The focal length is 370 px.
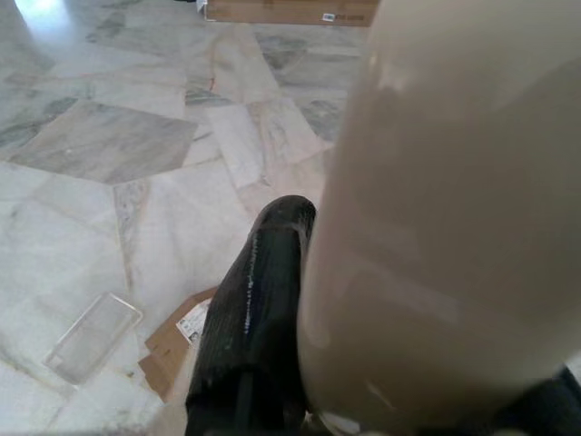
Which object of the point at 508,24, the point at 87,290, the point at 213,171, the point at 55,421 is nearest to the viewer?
the point at 508,24

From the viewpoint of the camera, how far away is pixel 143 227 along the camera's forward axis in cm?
89.0

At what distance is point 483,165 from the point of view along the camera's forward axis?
0.064 m

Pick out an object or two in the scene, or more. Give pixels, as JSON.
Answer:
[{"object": "clear plastic scrap", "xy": [91, 337]}]

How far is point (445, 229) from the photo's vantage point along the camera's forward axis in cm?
6.9

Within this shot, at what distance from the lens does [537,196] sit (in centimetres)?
6.3

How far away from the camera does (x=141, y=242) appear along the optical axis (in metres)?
0.867

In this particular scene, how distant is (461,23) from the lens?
0.062m

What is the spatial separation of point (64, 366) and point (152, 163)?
53.6 centimetres

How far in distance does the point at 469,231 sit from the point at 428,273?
0.44 inches

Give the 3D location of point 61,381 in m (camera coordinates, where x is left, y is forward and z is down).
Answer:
(0.427, 0.676, 0.309)

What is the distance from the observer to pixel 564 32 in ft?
0.196

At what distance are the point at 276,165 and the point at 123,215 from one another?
0.425 metres

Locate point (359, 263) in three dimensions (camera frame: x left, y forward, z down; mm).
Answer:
(-14, 78, 11)

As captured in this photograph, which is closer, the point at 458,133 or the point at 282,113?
the point at 458,133

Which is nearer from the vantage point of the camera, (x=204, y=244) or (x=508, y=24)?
(x=508, y=24)

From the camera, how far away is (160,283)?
2.659 feet

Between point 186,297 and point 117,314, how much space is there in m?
0.141
